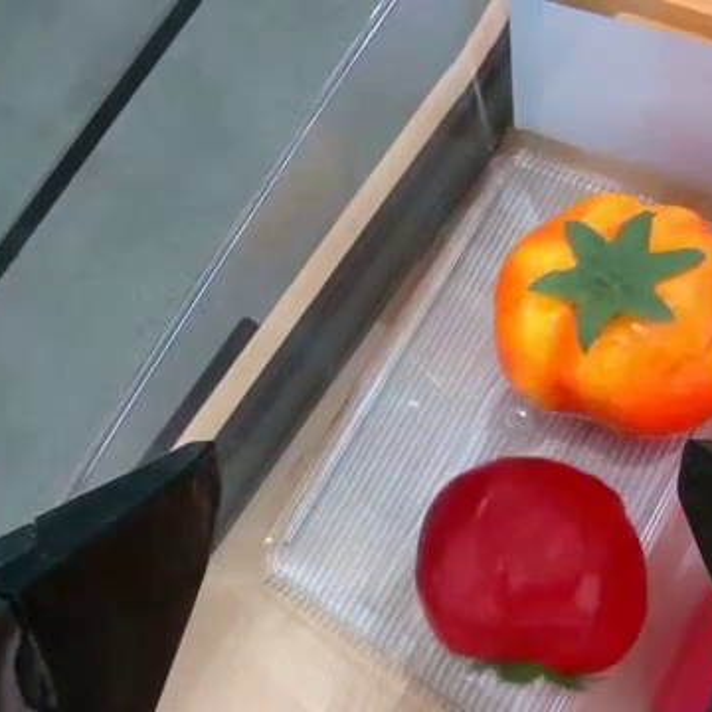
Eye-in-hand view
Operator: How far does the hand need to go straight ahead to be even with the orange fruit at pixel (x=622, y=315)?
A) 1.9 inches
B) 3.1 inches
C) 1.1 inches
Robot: B)
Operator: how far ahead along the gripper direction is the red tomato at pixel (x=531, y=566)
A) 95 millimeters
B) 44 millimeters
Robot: B)
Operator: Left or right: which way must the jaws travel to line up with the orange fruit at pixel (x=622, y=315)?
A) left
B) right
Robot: B)
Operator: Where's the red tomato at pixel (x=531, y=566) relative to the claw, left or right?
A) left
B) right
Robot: B)
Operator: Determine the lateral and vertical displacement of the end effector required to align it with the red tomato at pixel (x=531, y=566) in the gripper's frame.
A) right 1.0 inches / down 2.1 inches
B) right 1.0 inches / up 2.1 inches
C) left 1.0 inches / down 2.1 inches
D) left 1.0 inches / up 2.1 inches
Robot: A)
